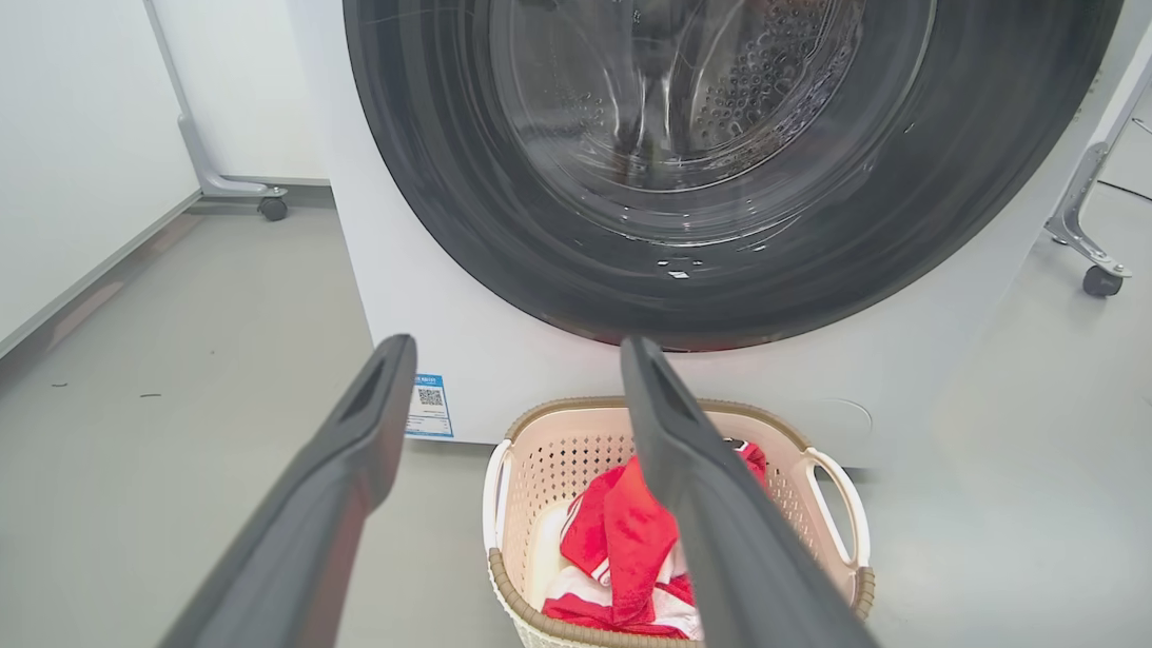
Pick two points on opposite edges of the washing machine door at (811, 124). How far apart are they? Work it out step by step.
Real size ≈ 45.2 cm
Opposite edges: (369, 124), (1067, 124)
Apparent size = 1067 − 369 = 698 px
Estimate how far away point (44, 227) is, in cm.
75.5
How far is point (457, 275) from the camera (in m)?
0.479
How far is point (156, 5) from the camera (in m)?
0.959
